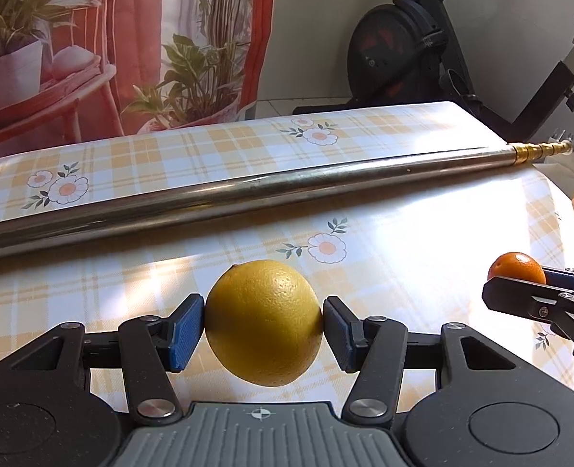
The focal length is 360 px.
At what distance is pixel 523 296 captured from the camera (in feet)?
0.498

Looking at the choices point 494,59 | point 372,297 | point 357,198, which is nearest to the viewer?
point 372,297

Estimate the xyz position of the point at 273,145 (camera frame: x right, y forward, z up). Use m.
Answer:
(-0.014, 0.363, 0.090)

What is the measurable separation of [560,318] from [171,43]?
0.750 m

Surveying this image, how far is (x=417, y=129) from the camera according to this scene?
0.446m

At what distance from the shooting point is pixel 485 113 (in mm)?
815

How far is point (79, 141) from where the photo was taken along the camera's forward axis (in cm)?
54.7

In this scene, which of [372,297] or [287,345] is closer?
[287,345]

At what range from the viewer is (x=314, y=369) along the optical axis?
0.676 feet

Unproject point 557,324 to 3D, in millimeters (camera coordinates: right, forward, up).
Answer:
(127, 129, -43)

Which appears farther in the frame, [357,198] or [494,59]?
[494,59]

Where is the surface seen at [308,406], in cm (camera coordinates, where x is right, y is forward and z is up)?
(0.4, 6.4, -3.3)

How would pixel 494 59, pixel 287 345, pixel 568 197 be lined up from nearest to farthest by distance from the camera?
1. pixel 287 345
2. pixel 568 197
3. pixel 494 59

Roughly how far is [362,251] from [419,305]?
6.2cm

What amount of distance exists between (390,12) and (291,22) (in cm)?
37.9

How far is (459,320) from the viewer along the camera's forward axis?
0.799 ft

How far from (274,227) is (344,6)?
1.315 m

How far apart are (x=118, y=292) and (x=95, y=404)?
17.5 centimetres

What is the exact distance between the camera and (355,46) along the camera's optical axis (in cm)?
124.7

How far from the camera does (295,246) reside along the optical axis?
0.270m

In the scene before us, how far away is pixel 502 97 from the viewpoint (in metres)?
1.015

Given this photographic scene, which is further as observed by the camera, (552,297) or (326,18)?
(326,18)
